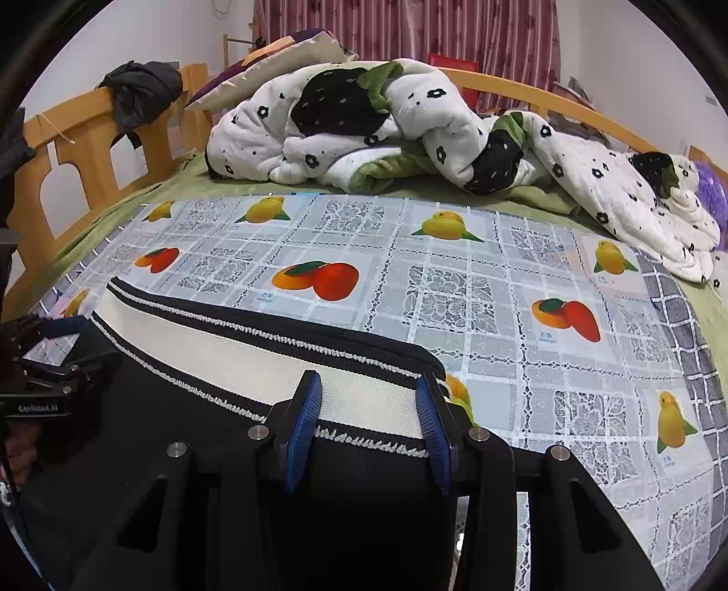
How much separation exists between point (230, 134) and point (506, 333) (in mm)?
581

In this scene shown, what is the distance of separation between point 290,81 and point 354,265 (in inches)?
16.04

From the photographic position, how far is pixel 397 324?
218 millimetres

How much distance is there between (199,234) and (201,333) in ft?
0.887

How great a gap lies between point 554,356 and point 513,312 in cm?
5.6

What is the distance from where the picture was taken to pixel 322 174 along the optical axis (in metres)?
0.420

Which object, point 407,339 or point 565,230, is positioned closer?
point 407,339

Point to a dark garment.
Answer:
(141, 91)

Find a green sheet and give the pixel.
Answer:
(130,210)

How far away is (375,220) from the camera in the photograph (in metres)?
0.336

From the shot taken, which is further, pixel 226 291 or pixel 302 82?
pixel 302 82

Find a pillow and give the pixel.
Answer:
[273, 64]

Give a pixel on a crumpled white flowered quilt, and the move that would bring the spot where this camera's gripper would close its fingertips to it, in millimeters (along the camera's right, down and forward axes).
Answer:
[386, 132], offset (25, -307, 238)

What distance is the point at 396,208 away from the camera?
35.2 cm

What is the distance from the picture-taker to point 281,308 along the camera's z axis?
232 mm

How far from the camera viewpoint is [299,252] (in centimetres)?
29.2

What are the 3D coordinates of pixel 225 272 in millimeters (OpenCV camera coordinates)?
(-154, -40, 271)

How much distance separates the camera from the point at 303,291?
0.808ft

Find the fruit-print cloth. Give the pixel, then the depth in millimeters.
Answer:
(523, 282), 254 millimeters

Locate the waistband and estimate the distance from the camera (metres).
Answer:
(255, 359), 0.129 metres

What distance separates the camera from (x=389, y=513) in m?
0.083

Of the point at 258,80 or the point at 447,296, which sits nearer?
the point at 447,296

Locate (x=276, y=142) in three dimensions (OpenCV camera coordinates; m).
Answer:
(-0.178, -0.320, 0.446)
